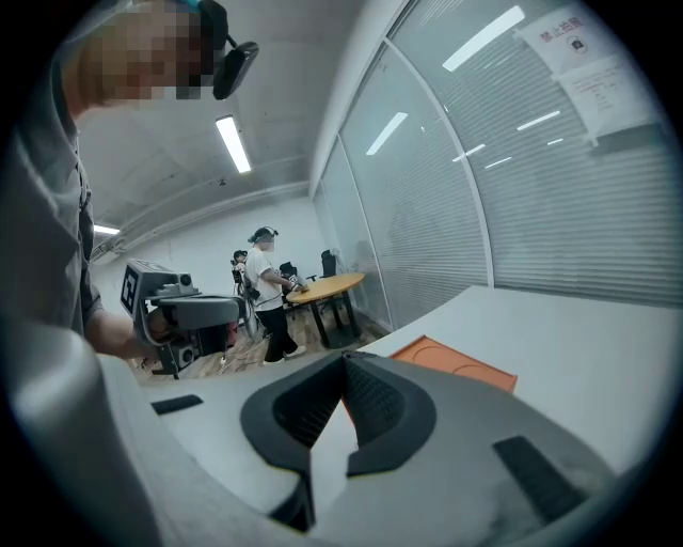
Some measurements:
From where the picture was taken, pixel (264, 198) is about 133.1 inches away.
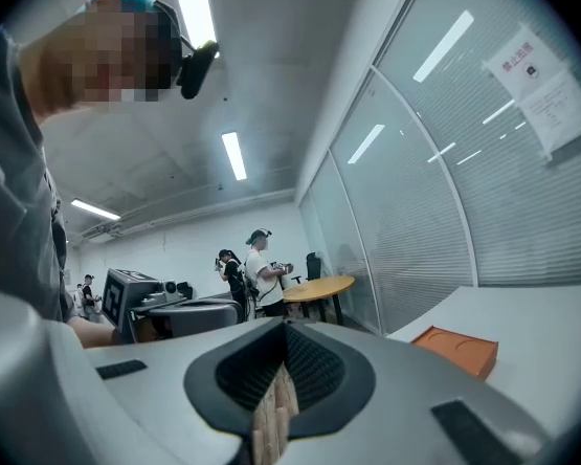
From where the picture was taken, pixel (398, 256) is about 47.4 inches away.
